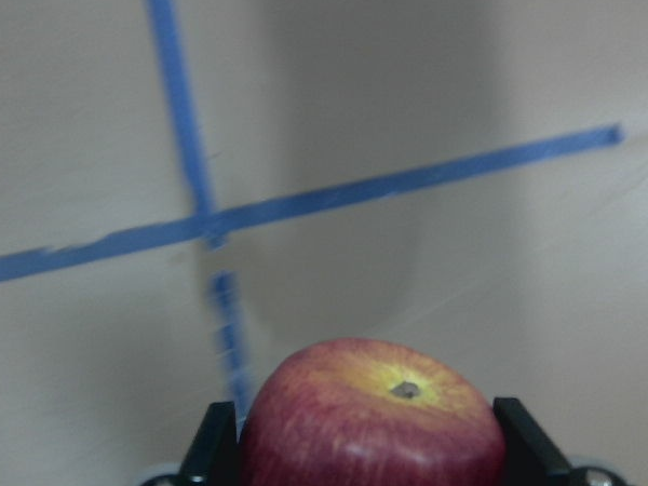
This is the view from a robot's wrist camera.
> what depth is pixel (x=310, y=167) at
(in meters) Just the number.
0.229
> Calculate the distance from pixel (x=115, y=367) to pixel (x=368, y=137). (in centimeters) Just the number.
15.6
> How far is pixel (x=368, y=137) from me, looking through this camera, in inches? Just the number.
9.1
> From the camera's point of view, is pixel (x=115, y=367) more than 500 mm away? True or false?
False.
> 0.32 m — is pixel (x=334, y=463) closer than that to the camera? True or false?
True.
